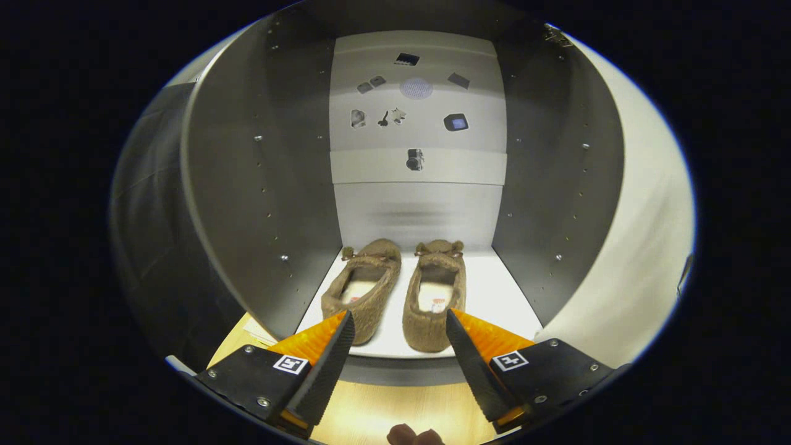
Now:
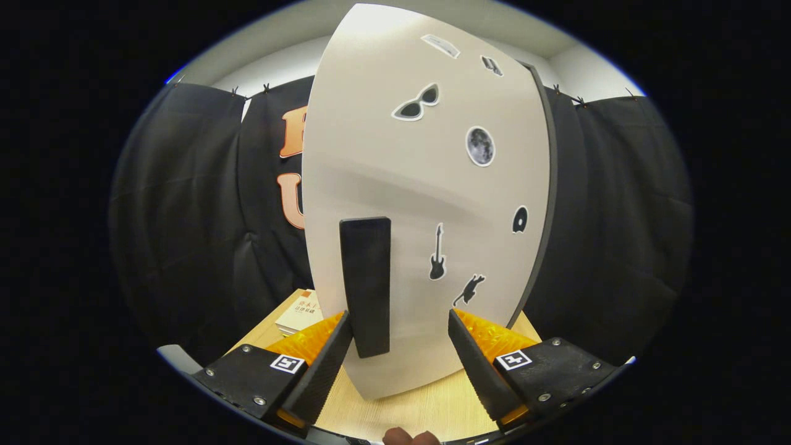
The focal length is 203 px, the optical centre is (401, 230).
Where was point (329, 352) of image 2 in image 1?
on the gripper
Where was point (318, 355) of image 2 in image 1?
on the gripper
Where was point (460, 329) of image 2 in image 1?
on the gripper
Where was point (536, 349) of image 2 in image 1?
on the gripper
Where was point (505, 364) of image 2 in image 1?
on the gripper
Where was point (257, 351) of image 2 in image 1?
on the gripper
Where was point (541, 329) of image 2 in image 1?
hidden
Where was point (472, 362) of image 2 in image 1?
on the gripper
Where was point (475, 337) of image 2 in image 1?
on the gripper
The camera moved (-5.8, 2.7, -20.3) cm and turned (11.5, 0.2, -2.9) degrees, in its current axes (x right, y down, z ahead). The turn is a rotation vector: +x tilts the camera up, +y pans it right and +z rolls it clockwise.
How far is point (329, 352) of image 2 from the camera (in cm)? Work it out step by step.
Same point in image 1: it moves with the camera, so can't triangulate
Estimated depth ≈ 9.2 cm
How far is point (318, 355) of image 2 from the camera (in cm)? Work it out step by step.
Same point in image 1: it moves with the camera, so can't triangulate
Estimated depth ≈ 8.3 cm
